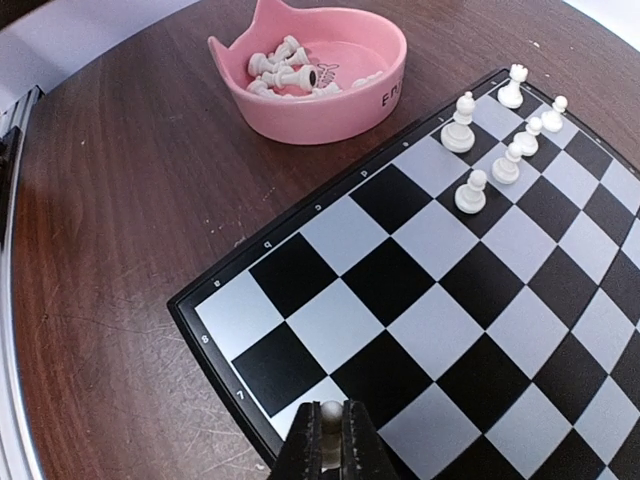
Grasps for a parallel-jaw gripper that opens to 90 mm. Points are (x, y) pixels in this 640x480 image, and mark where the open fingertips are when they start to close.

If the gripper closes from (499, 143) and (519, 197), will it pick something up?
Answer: Yes

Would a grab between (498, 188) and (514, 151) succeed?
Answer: Yes

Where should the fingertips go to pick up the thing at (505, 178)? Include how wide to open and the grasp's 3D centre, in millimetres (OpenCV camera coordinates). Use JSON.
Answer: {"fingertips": [[502, 149], [509, 189]], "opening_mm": 28, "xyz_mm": [98, -37, 164]}

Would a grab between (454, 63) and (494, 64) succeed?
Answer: No

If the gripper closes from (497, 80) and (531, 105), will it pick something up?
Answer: Yes

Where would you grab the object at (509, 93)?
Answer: [[488, 78], [534, 112]]

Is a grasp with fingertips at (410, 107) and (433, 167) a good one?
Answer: No

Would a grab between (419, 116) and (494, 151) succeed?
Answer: Yes

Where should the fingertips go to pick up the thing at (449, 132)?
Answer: [[445, 104], [470, 164]]

